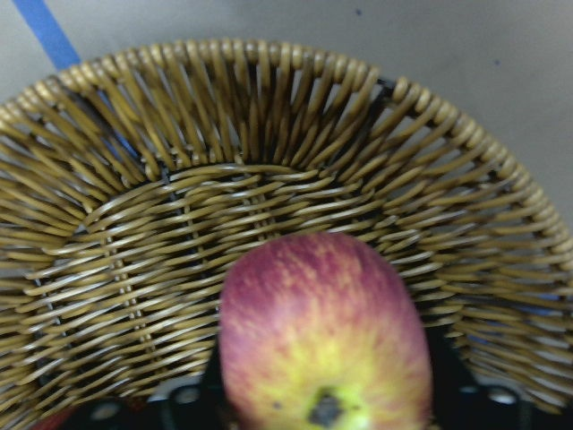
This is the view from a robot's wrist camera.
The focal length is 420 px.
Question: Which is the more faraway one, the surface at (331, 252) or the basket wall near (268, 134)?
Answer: The farther one is the basket wall near (268, 134).

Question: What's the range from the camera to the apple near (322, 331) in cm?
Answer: About 9.6 centimeters from the camera.

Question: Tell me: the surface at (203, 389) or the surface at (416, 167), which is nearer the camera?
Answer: Pretty sure it's the surface at (203, 389).

